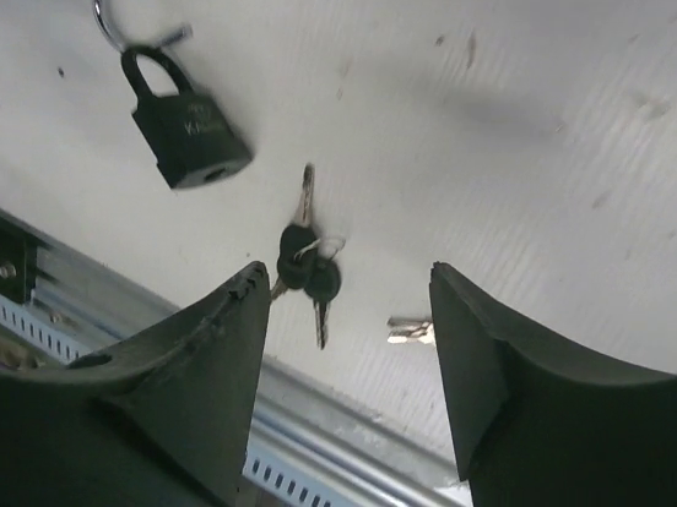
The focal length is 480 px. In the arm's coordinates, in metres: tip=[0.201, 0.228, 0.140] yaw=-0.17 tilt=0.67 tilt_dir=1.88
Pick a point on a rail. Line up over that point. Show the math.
Rail: pixel (329, 459)
Spot straight below the gripper: (430, 186)
Gap right in the picture ≈ -0.066 m
Gap up in the picture ≈ -0.214 m
Picture right, in the arm's axes = (cos(yaw), sin(yaw)) = (cos(-0.17), sin(-0.17)) = (0.986, -0.169)
Picture up, in the arm's axes = (-sin(yaw), cos(yaw)) = (0.169, 0.986)
Move = gap right * picture right + gap up * picture up = -0.066 * (0.986, -0.169) + (-0.214) * (0.169, 0.986) = (-0.101, -0.200) m
New position = tip + move = (0.201, 0.228) + (-0.101, -0.200) = (0.100, 0.028) m
Length of the move = sqrt((-0.101)^2 + (-0.200)^2) = 0.224 m
Lined up before moving (within 0.02 m)? 0.224 >= 0.02, so no
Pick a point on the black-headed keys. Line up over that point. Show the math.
Black-headed keys: pixel (308, 262)
Spot straight below the gripper: (430, 186)
Gap right in the picture ≈ -0.069 m
Gap up in the picture ≈ -0.050 m
Picture right, in the arm's axes = (cos(yaw), sin(yaw)) = (cos(-0.17), sin(-0.17)) = (0.986, -0.169)
Picture up, in the arm's axes = (-sin(yaw), cos(yaw)) = (0.169, 0.986)
Move = gap right * picture right + gap up * picture up = -0.069 * (0.986, -0.169) + (-0.050) * (0.169, 0.986) = (-0.076, -0.038) m
New position = tip + move = (0.201, 0.228) + (-0.076, -0.038) = (0.125, 0.190) m
Length of the move = sqrt((-0.076)^2 + (-0.038)^2) = 0.085 m
Lined up before moving (within 0.02 m)? 0.085 >= 0.02, so no
